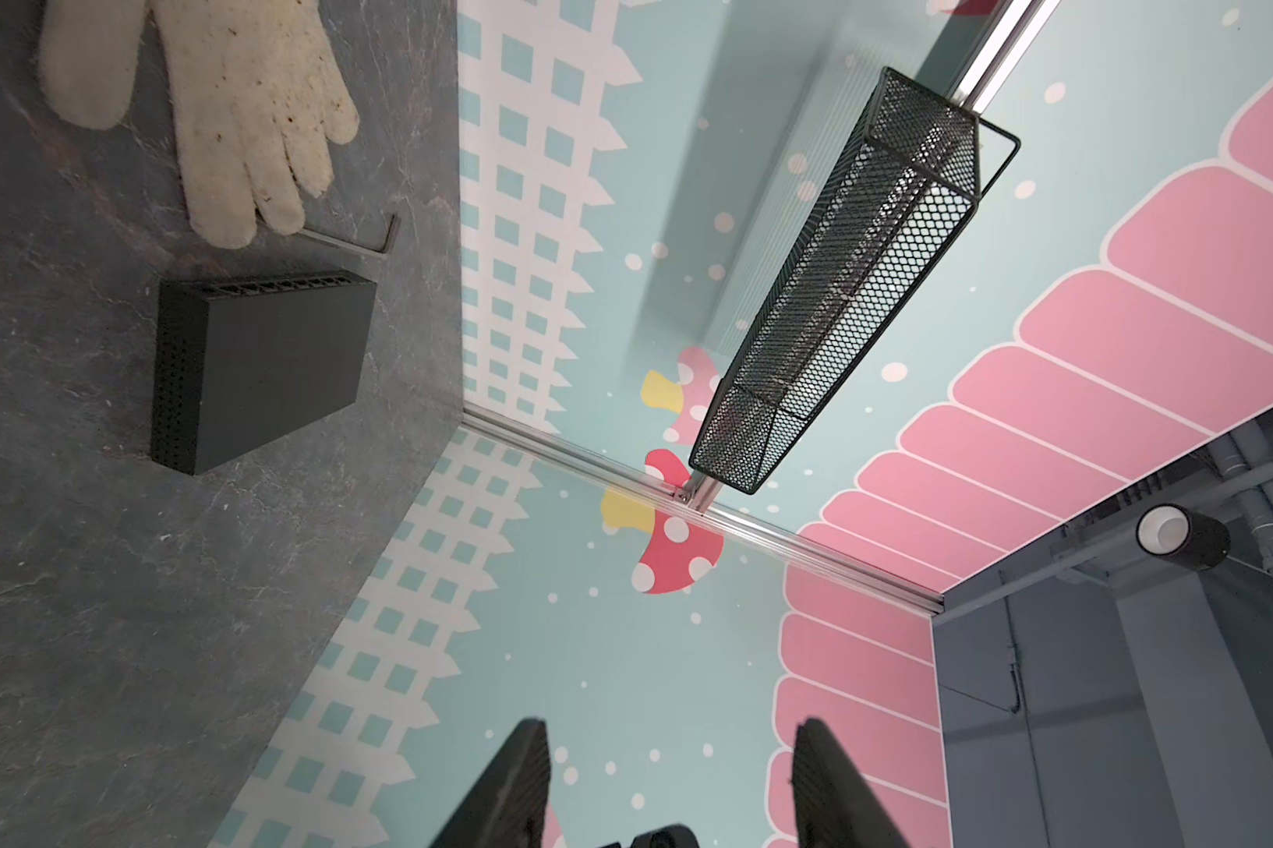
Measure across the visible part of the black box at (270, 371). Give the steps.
Physical size ≈ 14.6 cm
Endpoints: (154, 379), (361, 366)
Size in pixels = sqrt((361 - 154)^2 + (379 - 366)^2) = 207 px
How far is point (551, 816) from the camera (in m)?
0.663
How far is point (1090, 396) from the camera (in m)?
0.629
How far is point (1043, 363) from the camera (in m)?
0.610
